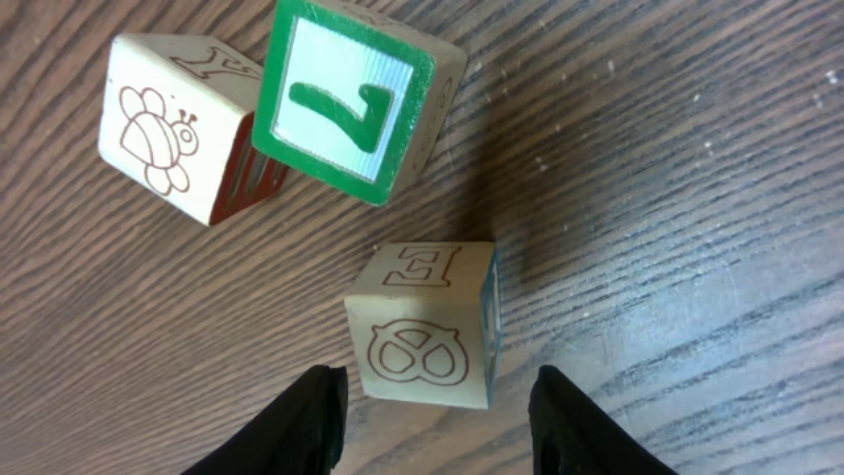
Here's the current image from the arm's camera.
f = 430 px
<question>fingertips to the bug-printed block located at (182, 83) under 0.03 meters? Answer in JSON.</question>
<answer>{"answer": false}</answer>
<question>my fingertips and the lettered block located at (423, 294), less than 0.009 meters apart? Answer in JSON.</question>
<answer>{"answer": false}</answer>
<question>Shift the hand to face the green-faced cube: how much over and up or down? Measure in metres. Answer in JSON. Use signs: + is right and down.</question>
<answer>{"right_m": -0.010, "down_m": -0.065}</answer>
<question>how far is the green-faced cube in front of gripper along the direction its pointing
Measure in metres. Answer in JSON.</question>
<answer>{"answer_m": 0.007}</answer>
